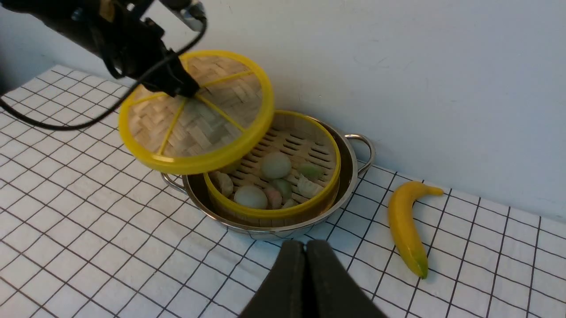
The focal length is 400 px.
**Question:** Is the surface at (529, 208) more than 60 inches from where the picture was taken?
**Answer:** no

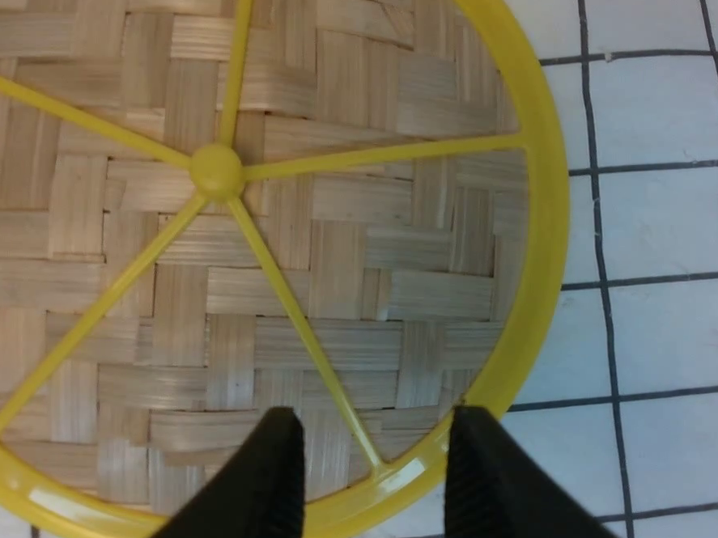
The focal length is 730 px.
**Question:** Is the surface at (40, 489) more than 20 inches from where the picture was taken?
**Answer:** no

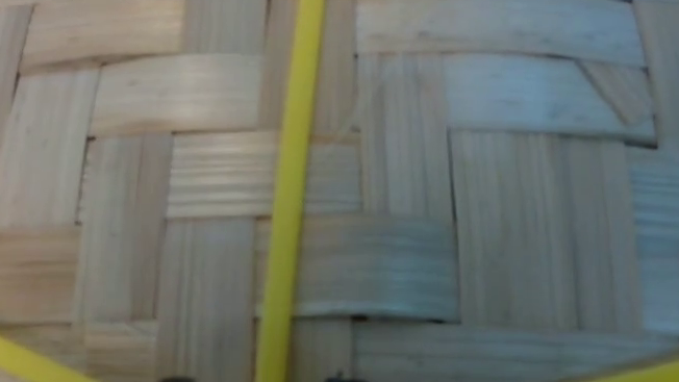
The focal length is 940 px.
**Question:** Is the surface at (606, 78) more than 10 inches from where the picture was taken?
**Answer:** no

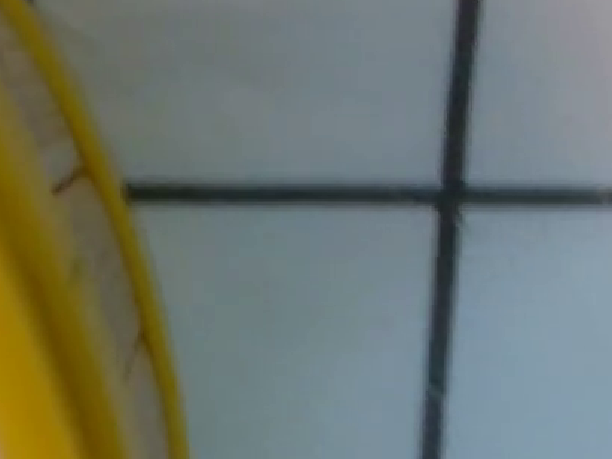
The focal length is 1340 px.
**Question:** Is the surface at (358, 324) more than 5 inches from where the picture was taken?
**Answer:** yes

